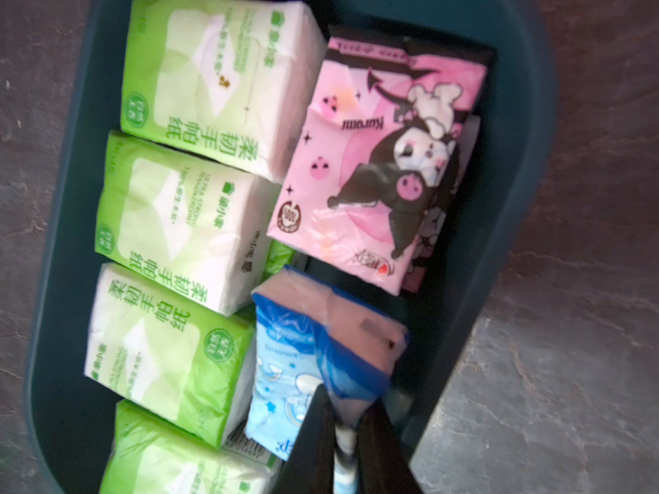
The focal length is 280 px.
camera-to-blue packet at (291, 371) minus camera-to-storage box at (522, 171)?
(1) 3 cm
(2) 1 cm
(1) 3 cm
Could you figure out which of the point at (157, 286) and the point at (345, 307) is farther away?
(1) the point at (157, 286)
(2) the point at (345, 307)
(1) the point at (157, 286)
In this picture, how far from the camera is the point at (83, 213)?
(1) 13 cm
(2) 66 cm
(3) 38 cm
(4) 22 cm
(1) 13 cm
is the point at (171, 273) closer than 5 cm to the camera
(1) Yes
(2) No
(2) No
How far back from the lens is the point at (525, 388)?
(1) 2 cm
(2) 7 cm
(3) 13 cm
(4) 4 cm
(3) 13 cm
